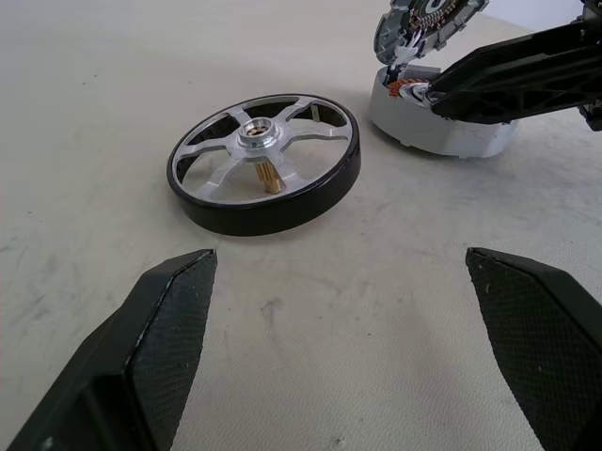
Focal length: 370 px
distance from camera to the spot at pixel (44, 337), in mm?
Approximately 134 mm.

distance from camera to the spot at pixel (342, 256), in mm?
Approximately 159 mm.

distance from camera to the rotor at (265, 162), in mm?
Approximately 161 mm.

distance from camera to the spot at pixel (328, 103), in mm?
Approximately 180 mm.

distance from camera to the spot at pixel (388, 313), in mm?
Approximately 137 mm.

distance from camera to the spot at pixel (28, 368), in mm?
Approximately 126 mm.

